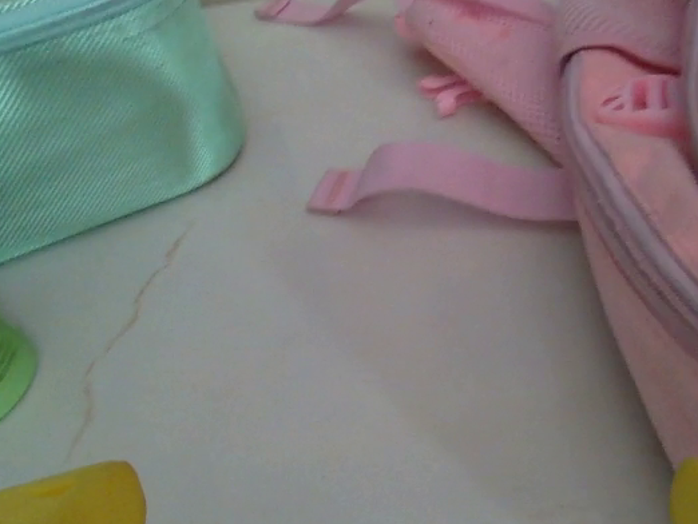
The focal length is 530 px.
the pink strap @ column 515, row 193 forward separation from the jaw tips along the gripper's axis - 5.3 in
finger-to-bag @ column 669, row 90 gap - 6.5 in
pre-approach fingertip alignment for the pink strap @ column 515, row 193 - right 1.8 in / up 0.7 in
